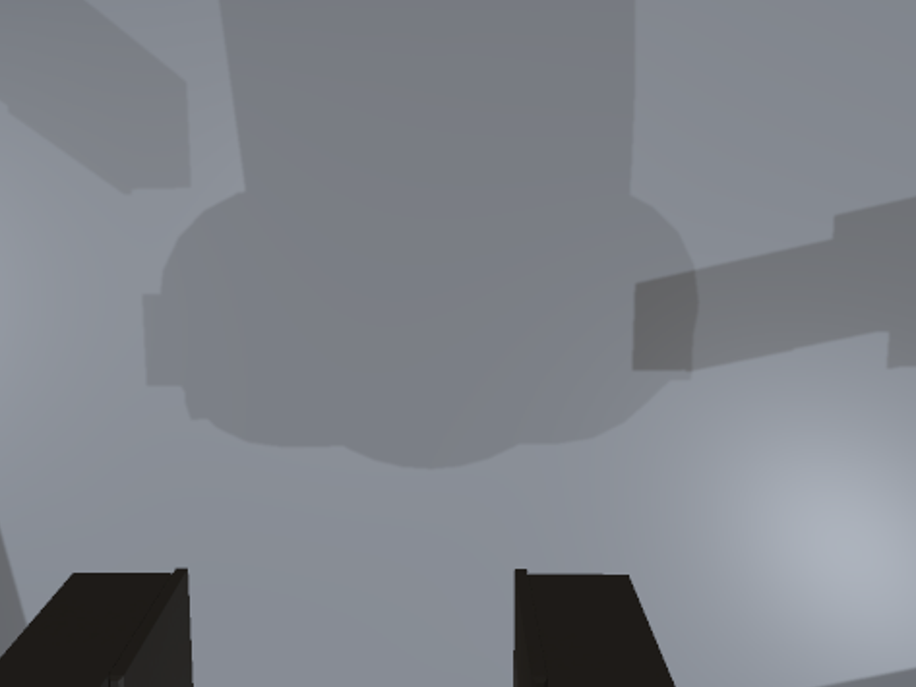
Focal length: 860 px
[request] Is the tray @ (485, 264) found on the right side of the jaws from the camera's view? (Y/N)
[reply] Y.
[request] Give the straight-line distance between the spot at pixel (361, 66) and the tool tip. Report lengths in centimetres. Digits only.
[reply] 13.2
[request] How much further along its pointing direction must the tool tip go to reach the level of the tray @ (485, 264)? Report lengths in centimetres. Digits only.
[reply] 10.1
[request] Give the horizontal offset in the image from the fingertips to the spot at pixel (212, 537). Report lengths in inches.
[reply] 1.9 to the left
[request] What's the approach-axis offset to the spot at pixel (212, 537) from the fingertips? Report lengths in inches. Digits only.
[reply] 3.9
